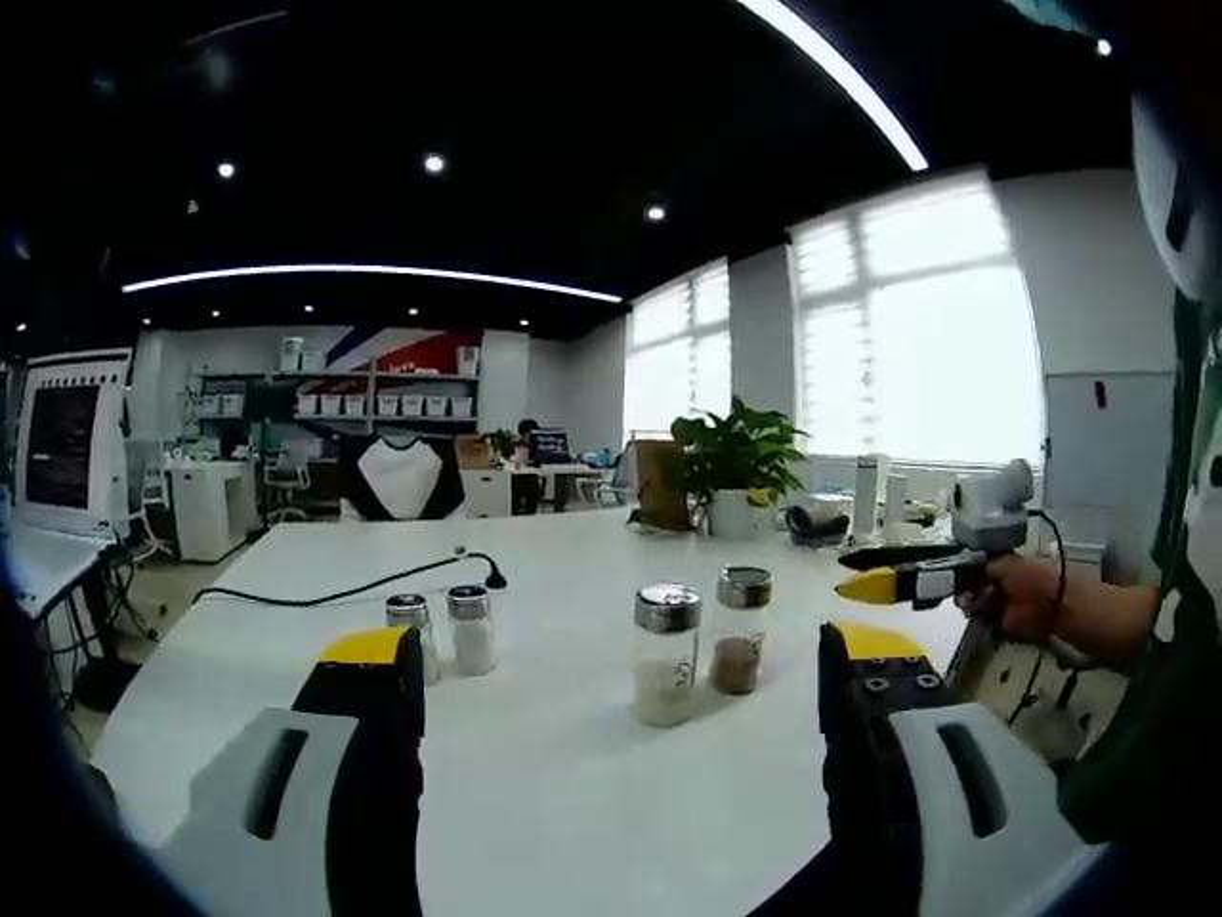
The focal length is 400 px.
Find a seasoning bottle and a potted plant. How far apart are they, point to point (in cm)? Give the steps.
Seasoning bottle: pixel (669, 606), depth ~ 28.7 cm
Potted plant: pixel (739, 453), depth ~ 97.7 cm
Offset across the image ~ 28.0 cm
Depth offset = 97.7 - 28.7 = 69.0 cm
Distance = sqrt(offset across the image**2 + depth offset**2) = sqrt(28.0**2 + 69.0**2) = 74.5 cm
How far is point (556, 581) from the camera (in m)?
0.661
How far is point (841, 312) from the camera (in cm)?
231.6
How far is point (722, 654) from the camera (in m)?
0.338
